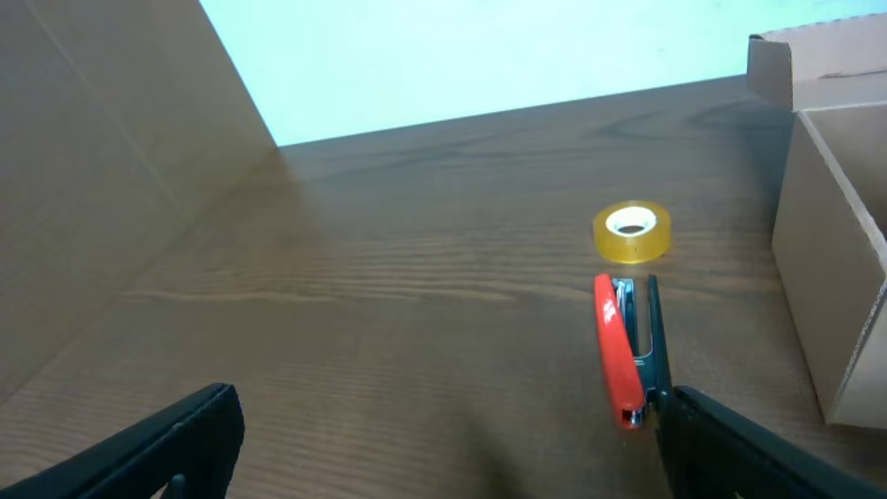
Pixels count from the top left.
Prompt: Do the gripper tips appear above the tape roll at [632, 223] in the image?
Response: no

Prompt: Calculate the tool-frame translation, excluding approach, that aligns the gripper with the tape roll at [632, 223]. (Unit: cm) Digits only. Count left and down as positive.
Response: (-14.2, 6.0)

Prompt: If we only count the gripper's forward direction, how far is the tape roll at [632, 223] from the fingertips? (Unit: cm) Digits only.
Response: 24.6

